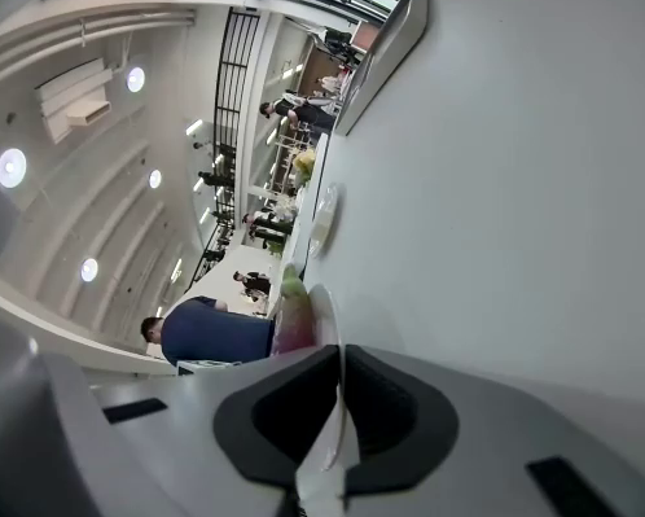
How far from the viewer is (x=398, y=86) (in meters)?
0.193

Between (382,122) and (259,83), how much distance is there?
5.890 metres

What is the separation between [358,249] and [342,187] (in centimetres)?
17.1

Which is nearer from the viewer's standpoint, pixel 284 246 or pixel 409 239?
pixel 409 239

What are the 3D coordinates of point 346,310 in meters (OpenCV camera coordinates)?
(0.023, 0.052, 0.190)

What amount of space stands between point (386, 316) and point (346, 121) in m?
0.426

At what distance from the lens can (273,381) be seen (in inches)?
2.71

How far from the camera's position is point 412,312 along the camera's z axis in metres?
0.104

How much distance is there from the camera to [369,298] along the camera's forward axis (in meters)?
0.156

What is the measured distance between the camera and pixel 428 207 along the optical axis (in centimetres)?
11.0

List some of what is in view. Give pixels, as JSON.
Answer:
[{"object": "plate", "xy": [321, 310]}]

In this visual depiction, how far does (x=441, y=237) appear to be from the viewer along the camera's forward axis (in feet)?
0.312

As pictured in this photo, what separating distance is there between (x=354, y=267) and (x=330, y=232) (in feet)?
0.446

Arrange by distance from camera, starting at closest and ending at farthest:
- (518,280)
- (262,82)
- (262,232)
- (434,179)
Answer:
(518,280), (434,179), (262,232), (262,82)

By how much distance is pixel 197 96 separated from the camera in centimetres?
400.8

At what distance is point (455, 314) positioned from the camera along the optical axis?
2.99 inches

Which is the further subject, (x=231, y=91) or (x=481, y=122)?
(x=231, y=91)

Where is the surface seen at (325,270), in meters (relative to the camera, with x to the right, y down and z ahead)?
(0.005, 0.018, 0.301)
